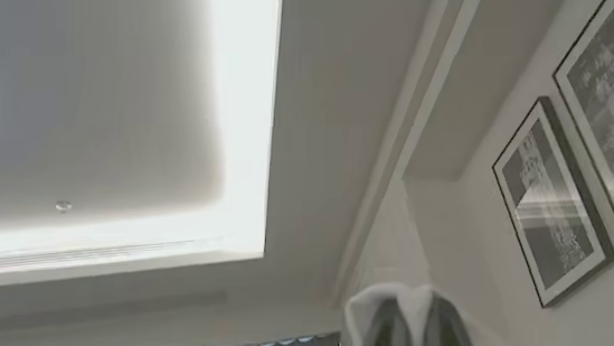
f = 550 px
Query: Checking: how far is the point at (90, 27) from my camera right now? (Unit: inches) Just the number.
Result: 85.2
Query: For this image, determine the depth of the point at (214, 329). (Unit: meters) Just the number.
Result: 3.838
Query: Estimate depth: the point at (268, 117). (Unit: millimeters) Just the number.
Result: 2375
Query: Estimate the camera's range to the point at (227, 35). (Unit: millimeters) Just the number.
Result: 2231
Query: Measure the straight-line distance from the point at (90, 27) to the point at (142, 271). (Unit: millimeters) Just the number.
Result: 1605
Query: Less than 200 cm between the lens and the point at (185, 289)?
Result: No.
